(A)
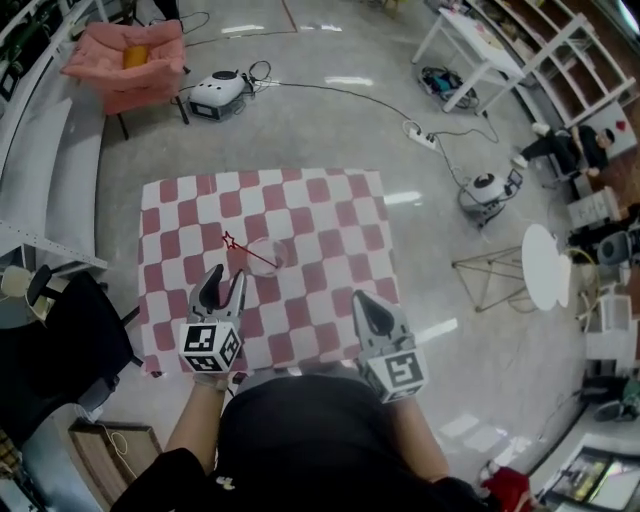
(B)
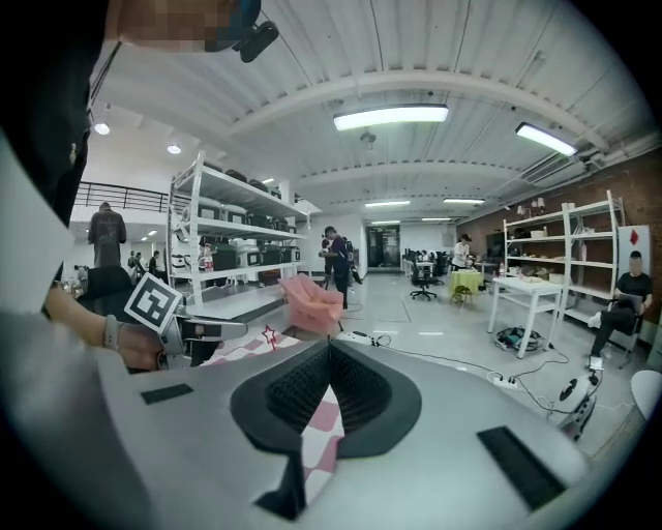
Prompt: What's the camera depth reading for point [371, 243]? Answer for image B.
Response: 5.78 m

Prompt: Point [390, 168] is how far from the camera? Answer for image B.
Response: 2.81 m

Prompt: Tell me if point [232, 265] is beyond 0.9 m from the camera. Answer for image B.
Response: yes

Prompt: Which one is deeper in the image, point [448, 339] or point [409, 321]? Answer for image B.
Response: point [409, 321]

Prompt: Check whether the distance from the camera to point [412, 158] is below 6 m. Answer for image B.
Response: yes

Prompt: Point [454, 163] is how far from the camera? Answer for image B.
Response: 2.34 m

